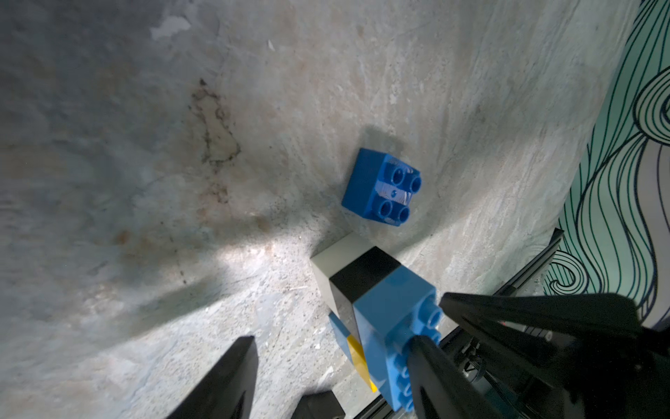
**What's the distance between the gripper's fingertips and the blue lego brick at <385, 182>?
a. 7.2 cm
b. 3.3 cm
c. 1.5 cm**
a

